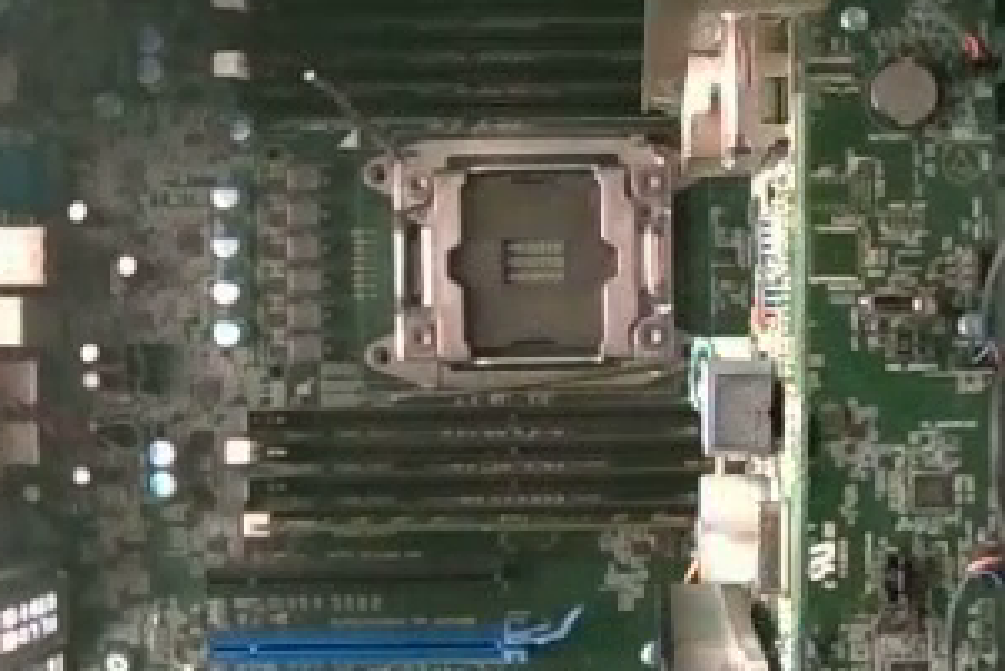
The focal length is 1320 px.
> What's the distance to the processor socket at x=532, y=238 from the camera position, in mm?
From where the picture was taken, the processor socket at x=532, y=238 is about 401 mm away.
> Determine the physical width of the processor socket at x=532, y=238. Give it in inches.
The breadth of the processor socket at x=532, y=238 is about 3 in.
